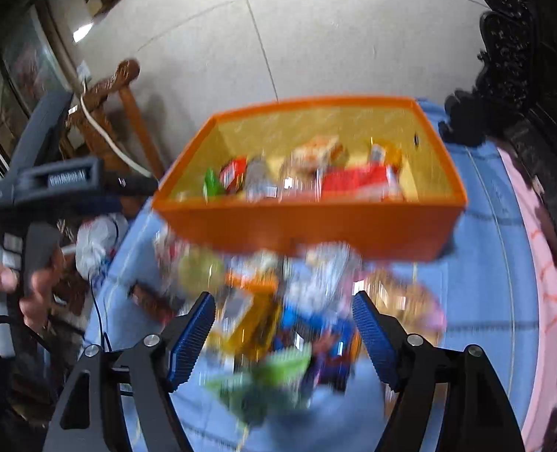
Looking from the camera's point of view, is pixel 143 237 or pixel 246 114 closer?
pixel 246 114

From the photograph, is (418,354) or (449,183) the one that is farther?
(449,183)

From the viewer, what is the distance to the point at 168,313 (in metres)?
0.27

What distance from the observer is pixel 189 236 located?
0.917ft

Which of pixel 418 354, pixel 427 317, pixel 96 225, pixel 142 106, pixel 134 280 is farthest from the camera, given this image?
pixel 96 225

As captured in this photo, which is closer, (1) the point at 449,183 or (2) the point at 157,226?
(1) the point at 449,183

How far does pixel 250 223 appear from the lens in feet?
0.74

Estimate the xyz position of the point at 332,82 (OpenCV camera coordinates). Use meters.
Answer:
(0.116, -0.316, 0.420)

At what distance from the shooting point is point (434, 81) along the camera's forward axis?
1.067 ft

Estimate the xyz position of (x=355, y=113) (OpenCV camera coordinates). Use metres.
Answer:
(0.117, -0.175, 0.308)

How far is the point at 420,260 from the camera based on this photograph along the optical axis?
23.0cm

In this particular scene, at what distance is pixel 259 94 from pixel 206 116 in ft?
0.59

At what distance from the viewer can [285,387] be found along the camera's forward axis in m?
0.15

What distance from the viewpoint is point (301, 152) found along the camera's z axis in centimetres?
31.2

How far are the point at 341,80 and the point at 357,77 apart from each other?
0.04 metres

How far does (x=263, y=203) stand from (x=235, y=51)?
1.442ft

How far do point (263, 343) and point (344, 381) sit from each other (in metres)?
0.09

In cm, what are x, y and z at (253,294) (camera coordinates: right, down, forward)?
(-2.5, 6.7, 21.7)

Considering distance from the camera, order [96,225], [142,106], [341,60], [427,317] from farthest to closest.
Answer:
[96,225] > [142,106] > [341,60] > [427,317]

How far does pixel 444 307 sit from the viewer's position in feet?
0.65

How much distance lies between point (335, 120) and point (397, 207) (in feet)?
0.72

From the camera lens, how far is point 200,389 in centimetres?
21.2

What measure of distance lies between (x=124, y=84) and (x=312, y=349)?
0.62 m
